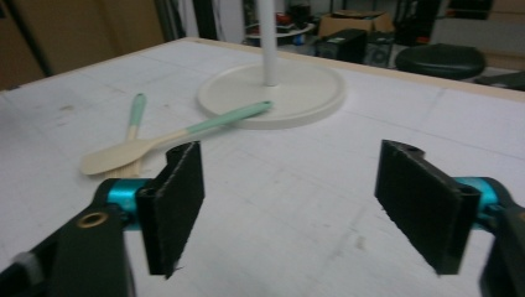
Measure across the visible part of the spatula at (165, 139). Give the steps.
Real size ≈ 20.6 cm
Opposite edges: (81, 168), (271, 104)
Apparent size = √((271 - 81)² + (168 - 104)²) = 200 px
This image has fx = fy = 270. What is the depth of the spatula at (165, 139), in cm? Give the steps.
Distance = focal length · real size / apparent size = 270 · 20.6 / 200 = 27.8 cm
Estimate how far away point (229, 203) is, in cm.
21.8
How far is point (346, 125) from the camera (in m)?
0.301
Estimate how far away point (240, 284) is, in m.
0.163
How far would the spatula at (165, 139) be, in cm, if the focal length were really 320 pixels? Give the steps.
Distance = focal length · real size / apparent size = 320 · 20.6 / 200 = 33.0 cm
